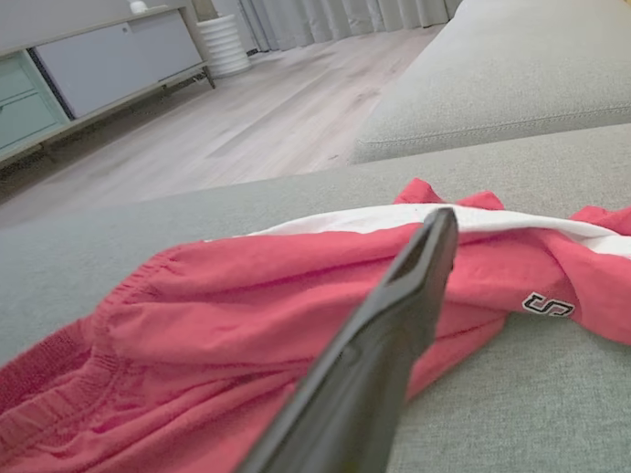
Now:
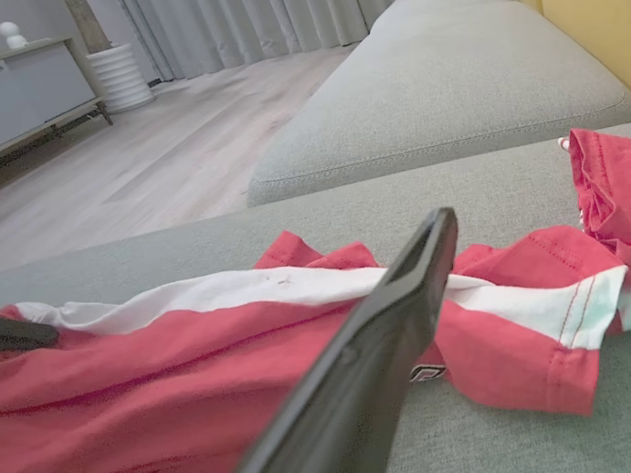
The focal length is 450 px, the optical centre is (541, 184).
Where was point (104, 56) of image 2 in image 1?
[211, 24]
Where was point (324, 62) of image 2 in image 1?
[407, 41]
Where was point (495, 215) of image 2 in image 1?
[602, 183]
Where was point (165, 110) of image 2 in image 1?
[262, 78]
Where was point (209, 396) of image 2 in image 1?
hidden
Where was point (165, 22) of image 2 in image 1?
out of view
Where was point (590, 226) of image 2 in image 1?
out of view
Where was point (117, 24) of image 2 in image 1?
out of view
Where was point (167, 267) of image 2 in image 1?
[301, 205]
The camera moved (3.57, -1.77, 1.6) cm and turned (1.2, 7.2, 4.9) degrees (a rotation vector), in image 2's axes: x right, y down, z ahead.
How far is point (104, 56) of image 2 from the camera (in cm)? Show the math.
In image 1: (211, 24)
Lens distortion: too large to triangulate
Depth ≈ 248.1 cm
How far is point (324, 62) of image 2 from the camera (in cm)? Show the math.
In image 1: (407, 41)
Lens distortion: small
Without the rotation = (407, 41) rotated by (-1.2, -7.2, -4.9) degrees = (332, 60)
Shift in x = 332 - 324 = 8 px, too small to triangulate
Depth ≈ 292.2 cm
